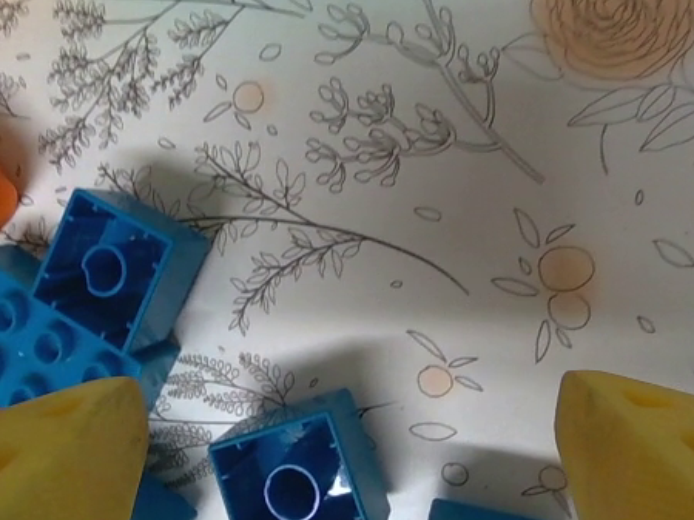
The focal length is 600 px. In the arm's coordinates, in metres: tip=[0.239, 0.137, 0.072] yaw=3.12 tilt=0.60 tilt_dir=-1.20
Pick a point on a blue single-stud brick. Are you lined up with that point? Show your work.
Blue single-stud brick: pixel (301, 482)
Going straight down, the gripper lands at: (411, 337)
Gap right in the image ≈ -0.026 m
Gap up in the image ≈ -0.033 m
Image right, in the arm's axes = (cos(yaw), sin(yaw)) = (cos(3.12), sin(3.12)) = (-1.000, 0.022)
Image up, in the arm's axes = (-sin(yaw), cos(yaw)) = (-0.022, -1.000)
Move = gap right × image right + gap up × image up = -0.026 × (-1.000, 0.022) + (-0.033) × (-0.022, -1.000) = (0.027, 0.032) m
New position = tip + move = (0.239, 0.137) + (0.027, 0.032) = (0.266, 0.169) m
Distance to move = √(0.027² + 0.032²) = 0.042 m
Lined up (within 0.02 m)? 0.042 ≥ 0.02, so no
